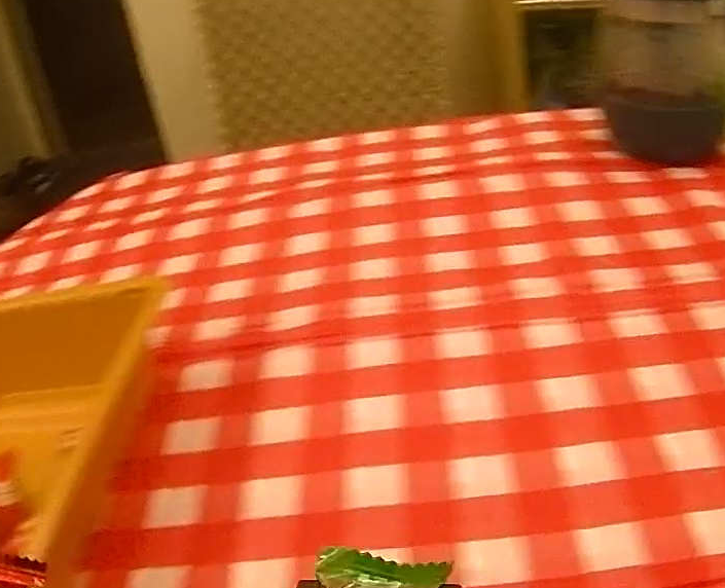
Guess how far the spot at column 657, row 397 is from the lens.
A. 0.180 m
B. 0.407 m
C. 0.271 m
B

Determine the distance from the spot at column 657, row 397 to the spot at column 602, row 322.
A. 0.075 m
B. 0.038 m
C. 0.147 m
A

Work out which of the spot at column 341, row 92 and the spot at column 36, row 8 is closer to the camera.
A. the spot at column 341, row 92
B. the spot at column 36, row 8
A

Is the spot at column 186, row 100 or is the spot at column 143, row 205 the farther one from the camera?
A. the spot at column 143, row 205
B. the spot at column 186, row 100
B

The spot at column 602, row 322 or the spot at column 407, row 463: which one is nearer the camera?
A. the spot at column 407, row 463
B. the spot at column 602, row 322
A

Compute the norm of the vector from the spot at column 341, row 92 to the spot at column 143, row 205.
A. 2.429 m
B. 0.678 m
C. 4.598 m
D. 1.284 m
B

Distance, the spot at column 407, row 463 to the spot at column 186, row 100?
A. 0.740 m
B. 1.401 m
B

